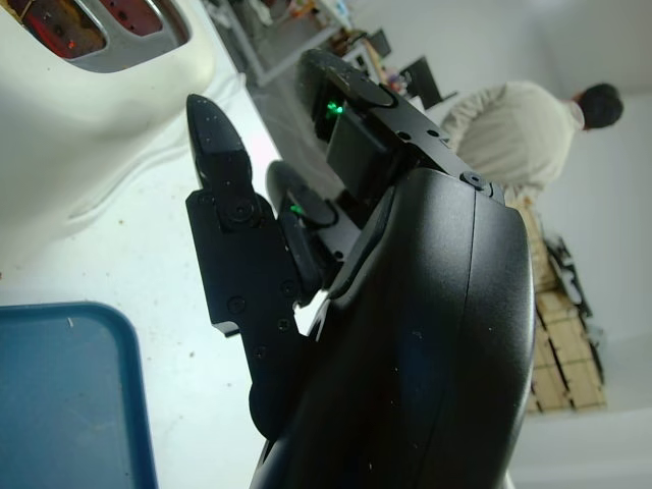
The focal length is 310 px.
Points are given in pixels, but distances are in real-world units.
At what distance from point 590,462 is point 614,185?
2.411 meters

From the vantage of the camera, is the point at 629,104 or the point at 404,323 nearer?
the point at 404,323

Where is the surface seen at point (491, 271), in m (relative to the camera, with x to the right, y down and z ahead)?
(0.038, 0.007, 0.067)

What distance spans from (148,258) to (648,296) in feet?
12.959

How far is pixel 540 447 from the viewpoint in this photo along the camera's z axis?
2.814 meters

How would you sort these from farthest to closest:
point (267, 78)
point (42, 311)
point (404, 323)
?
point (267, 78) > point (42, 311) > point (404, 323)

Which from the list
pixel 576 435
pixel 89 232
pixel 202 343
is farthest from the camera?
pixel 576 435

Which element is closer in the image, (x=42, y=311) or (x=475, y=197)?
(x=475, y=197)

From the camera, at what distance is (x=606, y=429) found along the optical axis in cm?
259.9

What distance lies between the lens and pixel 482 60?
2.842 m

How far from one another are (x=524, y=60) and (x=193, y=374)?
11.950ft

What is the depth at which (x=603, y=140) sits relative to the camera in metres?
2.603

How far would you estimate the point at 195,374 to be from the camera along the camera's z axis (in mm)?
264

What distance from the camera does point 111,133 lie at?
0.096 meters

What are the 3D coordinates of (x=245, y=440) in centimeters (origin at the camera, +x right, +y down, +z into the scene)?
(-6.7, 18.4, 28.2)

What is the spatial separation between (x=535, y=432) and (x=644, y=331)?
1.363 metres

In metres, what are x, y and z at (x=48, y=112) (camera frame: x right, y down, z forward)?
(-0.070, -0.033, 0.079)

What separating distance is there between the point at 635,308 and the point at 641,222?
0.779 m

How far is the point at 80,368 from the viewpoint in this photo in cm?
19.5

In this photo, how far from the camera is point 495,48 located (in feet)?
9.166

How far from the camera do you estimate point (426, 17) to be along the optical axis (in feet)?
9.413

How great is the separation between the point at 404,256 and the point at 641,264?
384.8 centimetres

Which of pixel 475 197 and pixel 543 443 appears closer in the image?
pixel 475 197
